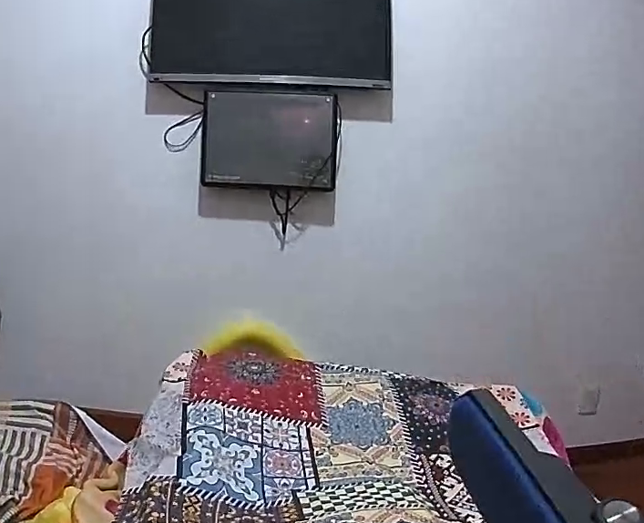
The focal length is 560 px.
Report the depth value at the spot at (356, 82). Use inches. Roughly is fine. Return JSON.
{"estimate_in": 63}
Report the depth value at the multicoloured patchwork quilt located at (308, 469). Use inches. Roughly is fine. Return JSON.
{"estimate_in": 33}
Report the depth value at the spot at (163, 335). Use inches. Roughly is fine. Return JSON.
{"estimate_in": 68}
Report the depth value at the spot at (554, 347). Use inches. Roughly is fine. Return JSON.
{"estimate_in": 73}
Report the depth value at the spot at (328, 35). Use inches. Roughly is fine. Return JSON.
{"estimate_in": 62}
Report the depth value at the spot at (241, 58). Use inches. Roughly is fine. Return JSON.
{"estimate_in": 62}
